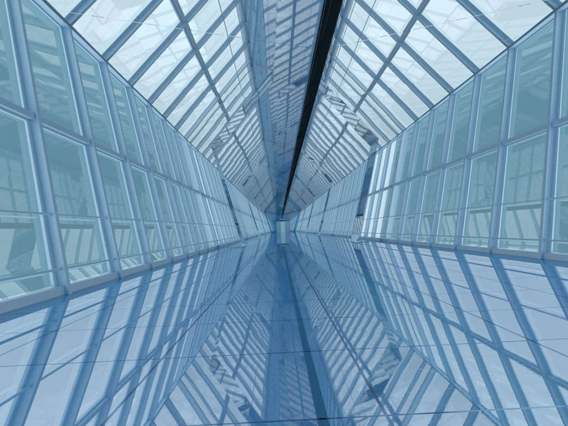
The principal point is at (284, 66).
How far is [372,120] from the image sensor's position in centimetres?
1601

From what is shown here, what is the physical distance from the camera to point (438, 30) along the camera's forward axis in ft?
28.3

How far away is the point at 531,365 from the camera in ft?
7.04

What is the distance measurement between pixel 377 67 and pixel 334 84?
1042 millimetres

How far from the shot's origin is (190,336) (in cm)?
304

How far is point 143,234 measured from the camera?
9638mm

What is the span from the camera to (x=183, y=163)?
59.1 ft

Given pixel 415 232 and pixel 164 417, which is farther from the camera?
pixel 415 232

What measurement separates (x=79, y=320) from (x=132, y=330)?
2.60 feet

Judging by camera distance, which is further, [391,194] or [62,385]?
[391,194]

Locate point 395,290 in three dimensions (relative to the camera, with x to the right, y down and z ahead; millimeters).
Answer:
(1130, 2274, 4773)

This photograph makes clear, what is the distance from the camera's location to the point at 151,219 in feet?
78.4

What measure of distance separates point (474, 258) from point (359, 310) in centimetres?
557

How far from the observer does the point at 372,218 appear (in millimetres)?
19796

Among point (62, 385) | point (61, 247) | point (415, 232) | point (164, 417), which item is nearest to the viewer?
point (164, 417)

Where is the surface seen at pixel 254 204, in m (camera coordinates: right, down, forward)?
(-3.51, 16.67, 56.62)

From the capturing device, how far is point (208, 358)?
251cm

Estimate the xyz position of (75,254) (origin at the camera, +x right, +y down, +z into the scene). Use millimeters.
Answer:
(-11160, 10058, 25097)

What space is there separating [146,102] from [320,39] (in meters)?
8.06

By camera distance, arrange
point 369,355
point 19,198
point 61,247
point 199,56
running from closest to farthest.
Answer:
point 369,355
point 61,247
point 199,56
point 19,198

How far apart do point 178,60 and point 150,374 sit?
8.03m

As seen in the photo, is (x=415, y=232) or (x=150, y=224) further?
(x=150, y=224)

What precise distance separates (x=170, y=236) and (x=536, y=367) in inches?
956
